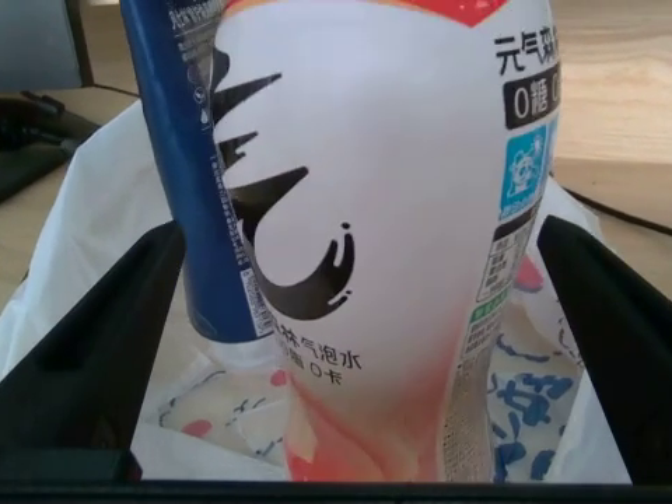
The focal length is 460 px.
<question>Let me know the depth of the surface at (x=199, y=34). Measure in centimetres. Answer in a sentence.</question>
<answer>The camera is 14.7 cm from the surface at (x=199, y=34).</answer>
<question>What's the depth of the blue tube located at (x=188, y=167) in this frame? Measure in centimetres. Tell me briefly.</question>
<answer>16.5 cm from the camera.</answer>
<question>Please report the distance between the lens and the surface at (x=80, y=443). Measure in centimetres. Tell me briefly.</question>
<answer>Maybe 6.8 cm.</answer>
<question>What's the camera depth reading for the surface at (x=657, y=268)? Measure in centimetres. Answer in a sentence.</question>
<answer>Its depth is about 31.0 cm.</answer>
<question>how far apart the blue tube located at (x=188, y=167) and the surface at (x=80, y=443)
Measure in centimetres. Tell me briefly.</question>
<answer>11.4 cm or so.</answer>
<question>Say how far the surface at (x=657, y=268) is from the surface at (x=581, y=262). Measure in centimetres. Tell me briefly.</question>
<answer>About 25.8 cm, straight-line.</answer>
